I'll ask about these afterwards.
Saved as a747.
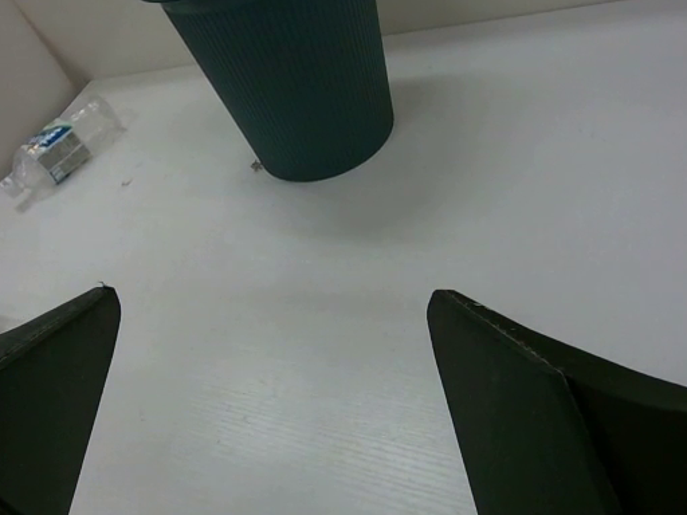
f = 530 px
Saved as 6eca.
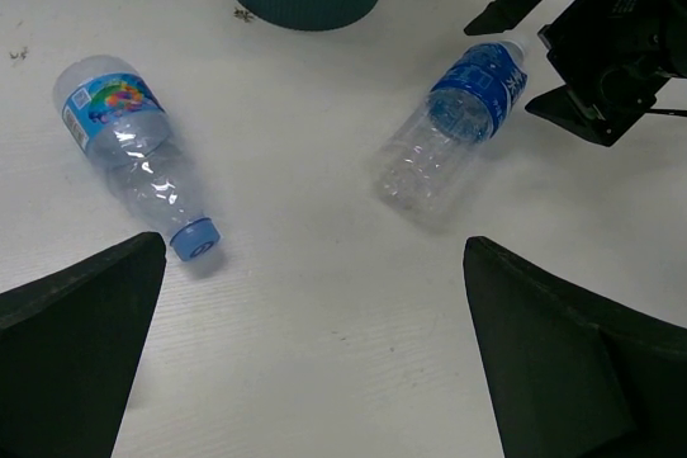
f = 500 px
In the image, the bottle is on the left.
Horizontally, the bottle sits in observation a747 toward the left.
